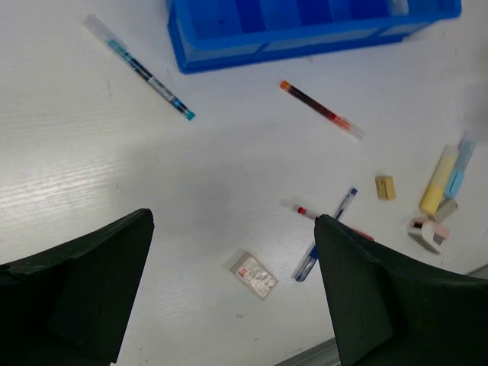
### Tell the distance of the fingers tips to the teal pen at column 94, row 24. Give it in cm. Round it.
28 centimetres

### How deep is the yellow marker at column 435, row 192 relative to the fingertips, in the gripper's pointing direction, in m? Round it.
0.20 metres

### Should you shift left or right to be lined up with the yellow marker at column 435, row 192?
right

